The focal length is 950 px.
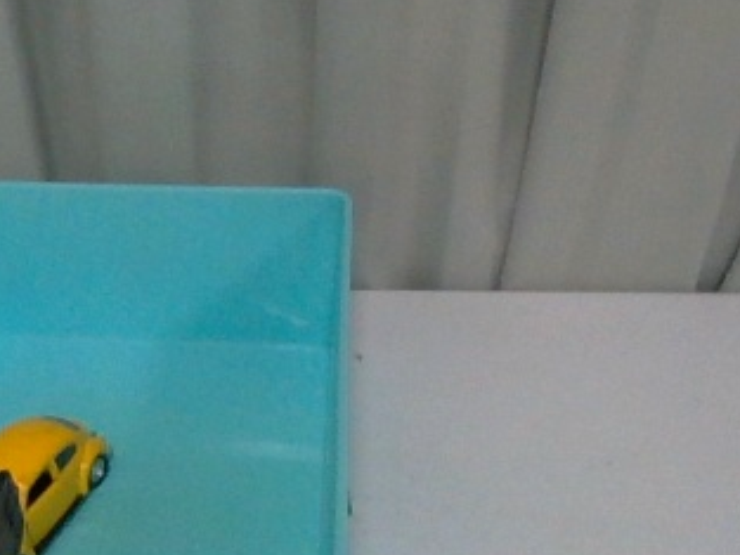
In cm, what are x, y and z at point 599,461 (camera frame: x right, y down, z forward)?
(11.8, 9.5, 49.6)

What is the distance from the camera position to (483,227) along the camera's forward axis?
21.77 inches

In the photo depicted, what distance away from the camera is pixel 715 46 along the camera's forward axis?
491mm

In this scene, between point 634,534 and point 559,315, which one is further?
point 559,315

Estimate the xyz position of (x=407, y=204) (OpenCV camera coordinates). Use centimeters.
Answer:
(2.1, -4.2, 54.2)

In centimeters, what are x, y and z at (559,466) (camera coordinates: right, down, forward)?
(9.6, 9.7, 48.9)

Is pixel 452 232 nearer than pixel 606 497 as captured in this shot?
No

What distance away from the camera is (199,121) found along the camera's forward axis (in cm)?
50.7

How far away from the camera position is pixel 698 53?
1.613 feet

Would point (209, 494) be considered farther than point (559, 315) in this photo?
No

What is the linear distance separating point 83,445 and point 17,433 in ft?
0.102

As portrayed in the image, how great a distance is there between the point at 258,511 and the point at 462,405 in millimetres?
142

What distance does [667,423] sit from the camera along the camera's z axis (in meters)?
0.530

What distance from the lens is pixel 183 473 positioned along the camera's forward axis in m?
0.458

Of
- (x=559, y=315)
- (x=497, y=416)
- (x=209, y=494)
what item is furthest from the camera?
(x=559, y=315)

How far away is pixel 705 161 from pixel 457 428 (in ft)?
0.658

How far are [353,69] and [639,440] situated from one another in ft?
0.815

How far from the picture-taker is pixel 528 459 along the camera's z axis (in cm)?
49.3

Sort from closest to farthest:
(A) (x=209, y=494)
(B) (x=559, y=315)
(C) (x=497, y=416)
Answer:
(A) (x=209, y=494) → (C) (x=497, y=416) → (B) (x=559, y=315)

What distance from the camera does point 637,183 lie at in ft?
1.759

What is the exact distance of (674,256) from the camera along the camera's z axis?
1.870ft

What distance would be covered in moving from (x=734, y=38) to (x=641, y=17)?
0.051 m

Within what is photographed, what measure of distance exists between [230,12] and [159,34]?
1.49 inches
